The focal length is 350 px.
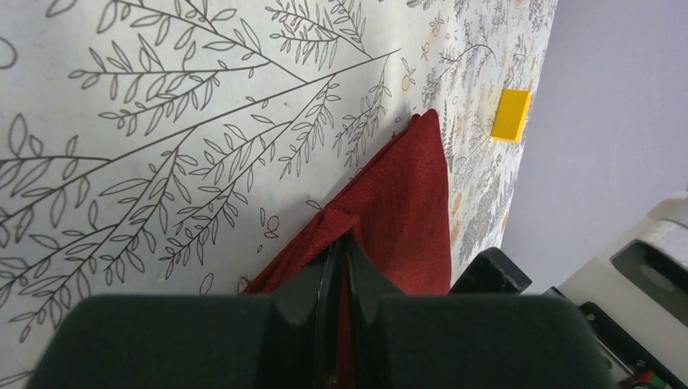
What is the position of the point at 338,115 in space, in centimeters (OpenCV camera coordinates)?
(-0.3, -3.3, 14.0)

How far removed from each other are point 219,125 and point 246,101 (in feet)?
0.037

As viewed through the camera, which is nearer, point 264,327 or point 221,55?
point 264,327

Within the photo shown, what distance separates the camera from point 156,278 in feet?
0.304

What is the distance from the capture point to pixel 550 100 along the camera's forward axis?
0.589 metres

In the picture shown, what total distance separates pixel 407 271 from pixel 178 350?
190 mm

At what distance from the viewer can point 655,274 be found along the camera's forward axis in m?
0.115

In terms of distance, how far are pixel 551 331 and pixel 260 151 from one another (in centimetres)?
9.6

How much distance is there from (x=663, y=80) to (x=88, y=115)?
692mm

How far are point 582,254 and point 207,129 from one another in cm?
75.4

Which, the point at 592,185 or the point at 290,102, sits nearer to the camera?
the point at 290,102

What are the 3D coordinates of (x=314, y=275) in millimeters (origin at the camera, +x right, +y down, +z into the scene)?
(-9, 22, 99)

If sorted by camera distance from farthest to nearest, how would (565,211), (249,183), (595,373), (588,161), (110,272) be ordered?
(565,211) > (588,161) > (249,183) > (110,272) > (595,373)

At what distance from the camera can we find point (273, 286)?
0.126 metres

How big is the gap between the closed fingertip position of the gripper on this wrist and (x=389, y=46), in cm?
9.1

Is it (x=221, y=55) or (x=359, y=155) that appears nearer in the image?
(x=221, y=55)

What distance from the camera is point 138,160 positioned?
0.081 meters

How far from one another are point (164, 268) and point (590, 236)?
2.424ft

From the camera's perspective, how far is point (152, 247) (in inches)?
3.51

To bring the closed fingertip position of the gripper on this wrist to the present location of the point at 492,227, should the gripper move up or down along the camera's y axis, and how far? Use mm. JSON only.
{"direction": "down", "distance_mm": 26}

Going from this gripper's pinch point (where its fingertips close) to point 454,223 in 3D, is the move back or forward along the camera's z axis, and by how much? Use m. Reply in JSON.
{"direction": "forward", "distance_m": 0.187}

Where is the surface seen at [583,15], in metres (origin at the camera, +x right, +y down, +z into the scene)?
(0.362, -0.278, 0.524)

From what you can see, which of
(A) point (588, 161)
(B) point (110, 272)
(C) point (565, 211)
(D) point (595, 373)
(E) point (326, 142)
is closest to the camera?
(D) point (595, 373)

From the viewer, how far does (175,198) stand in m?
0.091

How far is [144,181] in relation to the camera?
0.274 ft

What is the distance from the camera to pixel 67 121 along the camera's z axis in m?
0.068

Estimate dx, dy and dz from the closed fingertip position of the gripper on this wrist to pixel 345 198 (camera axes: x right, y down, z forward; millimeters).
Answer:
(2, -18, 4)
